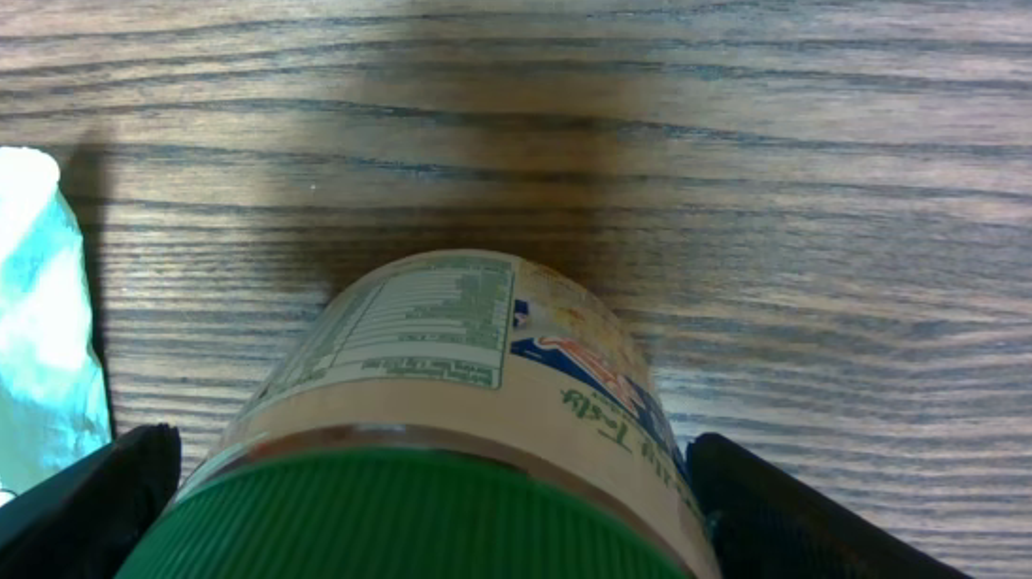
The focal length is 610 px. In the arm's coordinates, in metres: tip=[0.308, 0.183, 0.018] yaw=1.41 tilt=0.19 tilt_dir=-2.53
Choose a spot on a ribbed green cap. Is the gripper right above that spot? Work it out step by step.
Ribbed green cap: at (366, 513)
Where the gripper would land: (448, 376)
Error right in the image ≈ -0.001 m
Error up in the image ≈ 0.021 m, ignoring height (the point only appears below the landing spot because of the viewpoint)
Image right, in the arm's axes = (cos(yaw), sin(yaw)) = (cos(1.41), sin(1.41)) = (0.160, 0.987)
Image up, in the arm's axes = (-sin(yaw), cos(yaw)) = (-0.987, 0.160)
Move = error right × image right + error up × image up = -0.001 × (0.160, 0.987) + 0.021 × (-0.987, 0.160) = (-0.021, 0.002) m
Target = tip + move = (0.308, 0.183) + (-0.021, 0.002) = (0.287, 0.185) m
Distance to move = √((-0.021)² + 0.002²) = 0.021 m
Lined up (within 0.02 m)? 0.021 ≥ 0.02, so no
